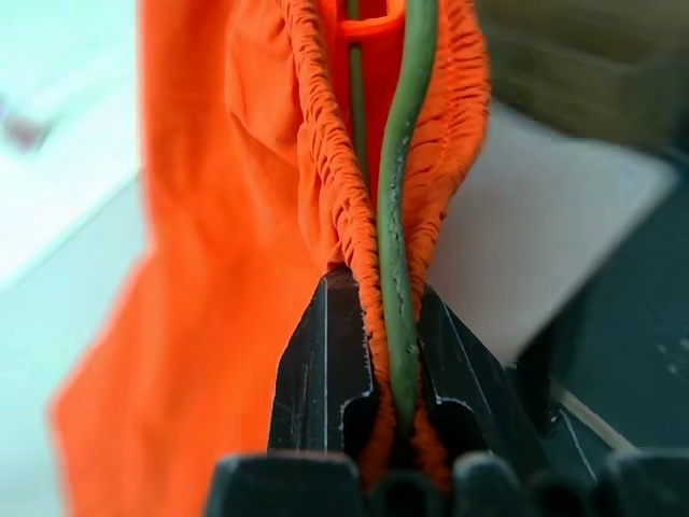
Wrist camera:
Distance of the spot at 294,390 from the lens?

Its depth is about 0.063 meters.

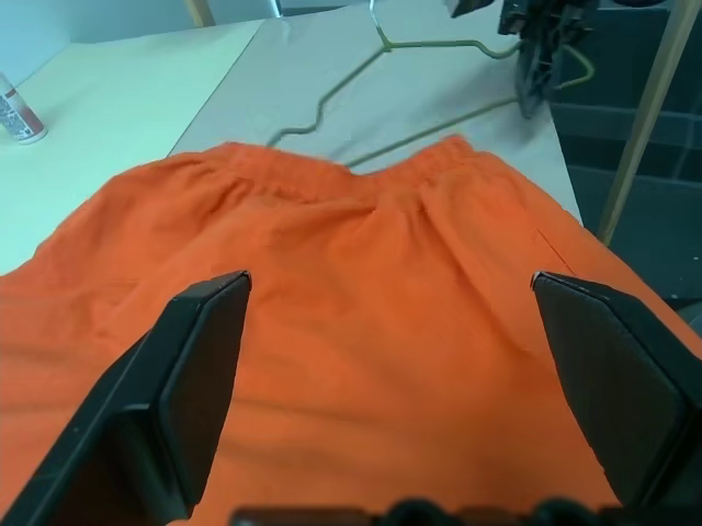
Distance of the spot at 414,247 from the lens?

Its depth is about 0.278 meters.

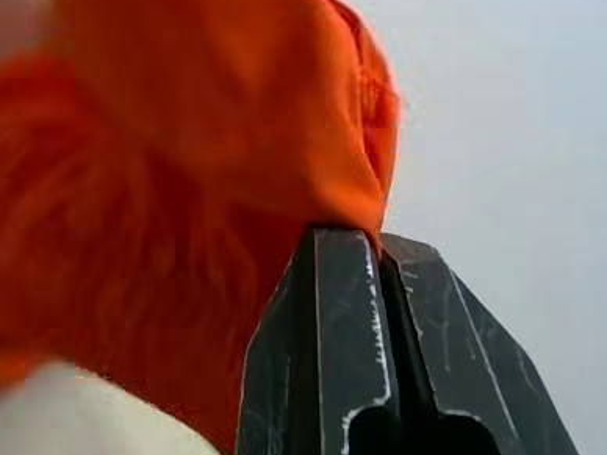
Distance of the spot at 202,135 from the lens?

Its depth is about 0.097 meters.

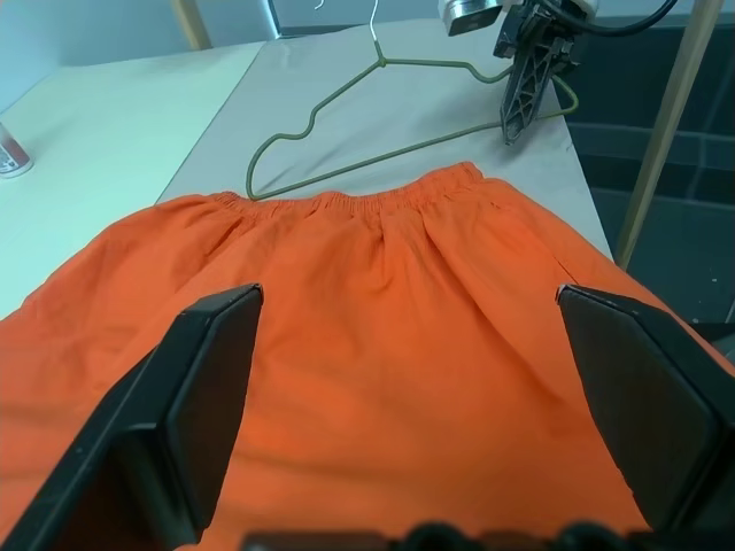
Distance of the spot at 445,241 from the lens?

Its depth is about 0.286 meters.

